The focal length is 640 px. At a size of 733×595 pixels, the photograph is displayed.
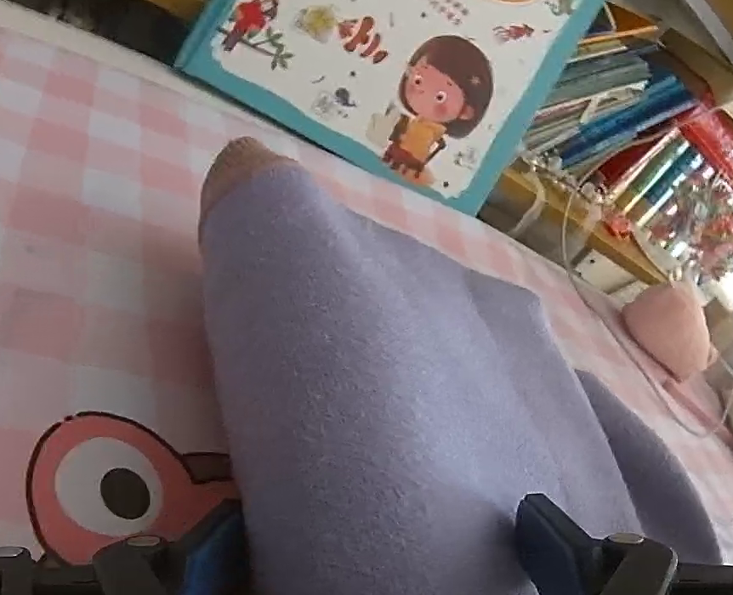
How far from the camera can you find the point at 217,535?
110 mm

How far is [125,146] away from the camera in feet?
0.871

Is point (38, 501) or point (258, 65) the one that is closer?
point (38, 501)

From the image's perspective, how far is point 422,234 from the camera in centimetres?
40.5

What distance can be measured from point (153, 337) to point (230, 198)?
2.06 inches

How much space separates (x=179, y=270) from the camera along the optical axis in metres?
0.228

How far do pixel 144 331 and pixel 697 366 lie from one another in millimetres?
543

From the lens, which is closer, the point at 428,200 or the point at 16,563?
the point at 16,563

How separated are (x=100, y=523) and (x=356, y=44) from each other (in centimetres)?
33.5

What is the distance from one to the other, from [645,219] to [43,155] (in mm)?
670

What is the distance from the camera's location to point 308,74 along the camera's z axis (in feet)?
1.252

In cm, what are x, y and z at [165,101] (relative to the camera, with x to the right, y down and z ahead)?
(-10.8, -10.7, 32.1)

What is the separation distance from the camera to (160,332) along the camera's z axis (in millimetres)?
199

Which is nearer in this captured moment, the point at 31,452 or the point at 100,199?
the point at 31,452

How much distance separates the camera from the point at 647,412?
0.447 m

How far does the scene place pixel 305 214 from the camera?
17.7 cm

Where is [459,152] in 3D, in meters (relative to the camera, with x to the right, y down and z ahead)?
(0.066, -0.105, 0.445)

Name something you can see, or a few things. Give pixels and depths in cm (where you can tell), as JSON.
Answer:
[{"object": "folded lavender garment", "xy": [387, 365]}, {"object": "pink plush", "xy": [667, 331], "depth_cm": 54.6}]
